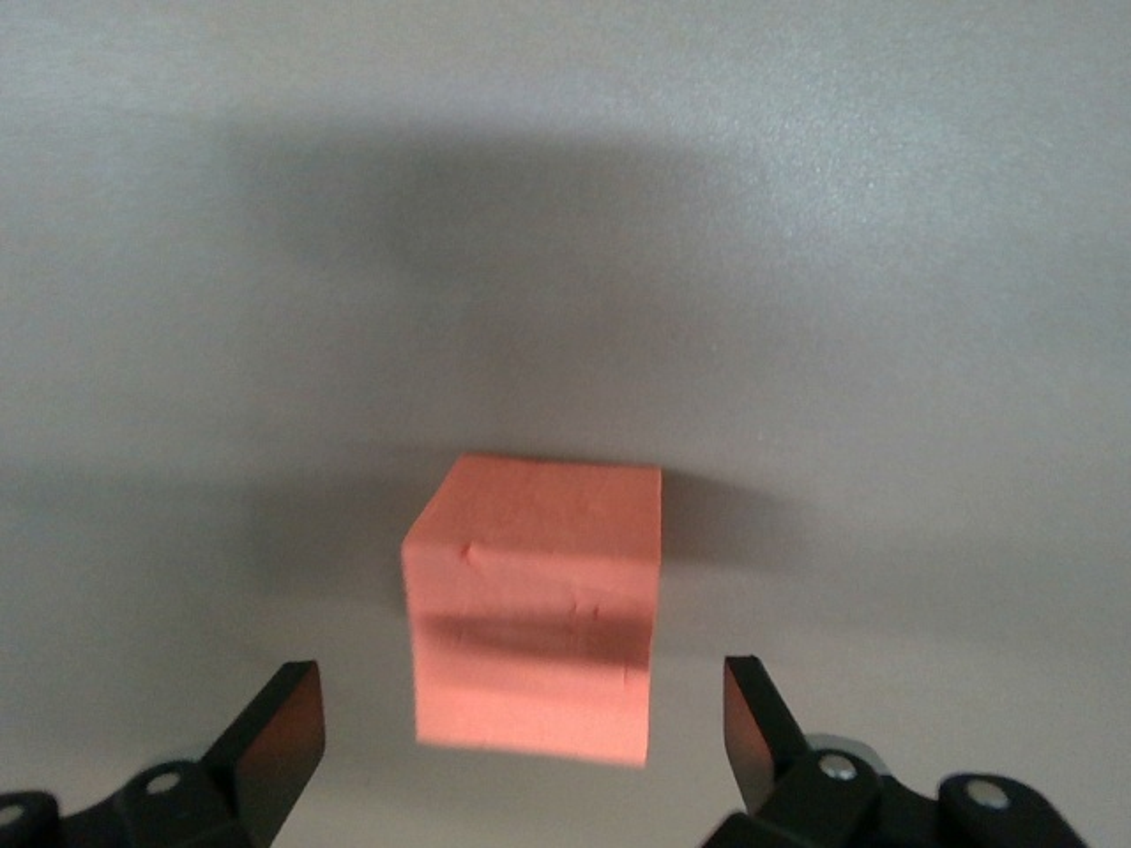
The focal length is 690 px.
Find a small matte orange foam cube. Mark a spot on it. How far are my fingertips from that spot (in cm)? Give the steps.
Where the fingertips would meet: at (524, 675), depth ~ 16.4 cm
Small matte orange foam cube: at (532, 557), depth ~ 16.6 cm
Forward = object depth - fingertip depth = 16.6 - 16.4 = 0.2 cm
Right of the fingertips ~ 0.2 cm
Down from the fingertips ~ -2.8 cm
Distance = sqrt(forward**2 + right**2 + down**2) = sqrt(0.2**2 + 0.2**2 + (-2.8)**2) = 2.8 cm
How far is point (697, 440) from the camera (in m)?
0.212
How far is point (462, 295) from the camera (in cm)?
20.6
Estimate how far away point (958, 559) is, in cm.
21.5
